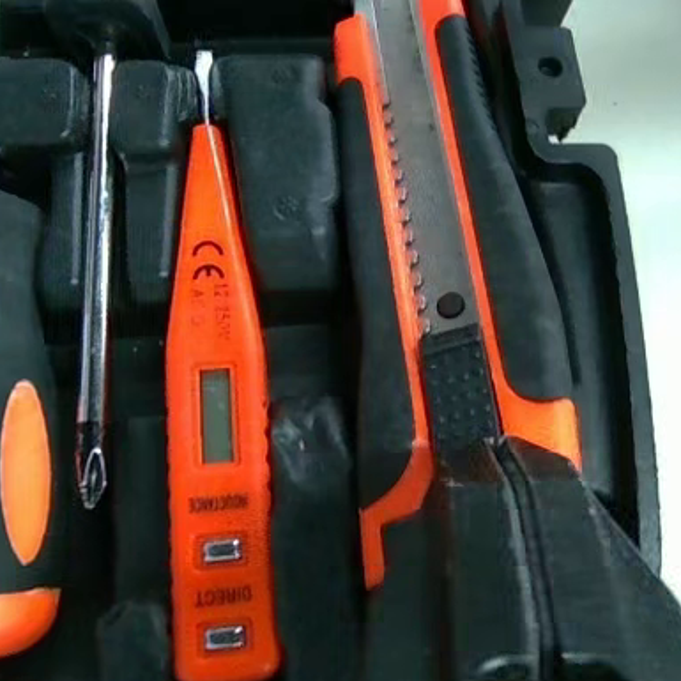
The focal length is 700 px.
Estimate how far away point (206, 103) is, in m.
0.13
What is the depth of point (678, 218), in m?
0.15
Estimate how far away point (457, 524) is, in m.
0.07
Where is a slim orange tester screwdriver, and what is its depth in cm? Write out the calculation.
Position in the image: (216, 388)
Edges: (167, 371), (266, 368)
Apparent size = √((266 − 167)² + (371 − 368)²) = 99 px
Physical size ≈ 1.6 cm
Depth = focal length × physical size ÷ apparent size = 700 × 1.6 ÷ 99 = 11.3 cm
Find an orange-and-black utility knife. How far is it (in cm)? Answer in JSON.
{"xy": [441, 266], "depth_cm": 12.0}
